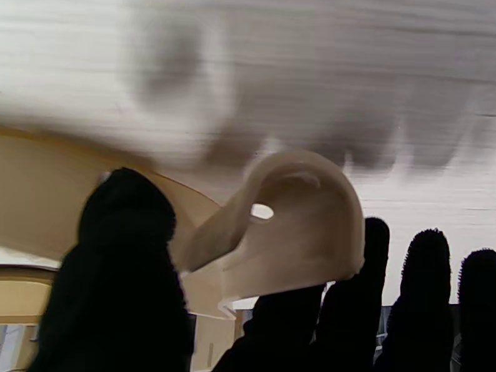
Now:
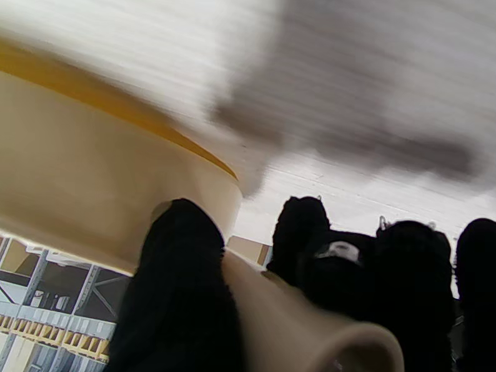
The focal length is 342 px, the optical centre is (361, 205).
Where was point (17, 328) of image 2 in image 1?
out of view
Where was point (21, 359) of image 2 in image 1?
out of view
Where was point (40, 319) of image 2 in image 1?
out of view
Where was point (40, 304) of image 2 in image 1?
out of view
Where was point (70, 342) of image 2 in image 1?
out of view
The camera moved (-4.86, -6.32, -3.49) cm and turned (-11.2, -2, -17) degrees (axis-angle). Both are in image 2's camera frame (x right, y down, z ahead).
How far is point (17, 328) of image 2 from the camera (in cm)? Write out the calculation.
Match in image 1: out of view, so can't triangulate
Depth: about 64.4 cm
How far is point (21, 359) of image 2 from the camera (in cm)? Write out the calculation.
Match in image 1: out of view, so can't triangulate
Depth: about 63.9 cm
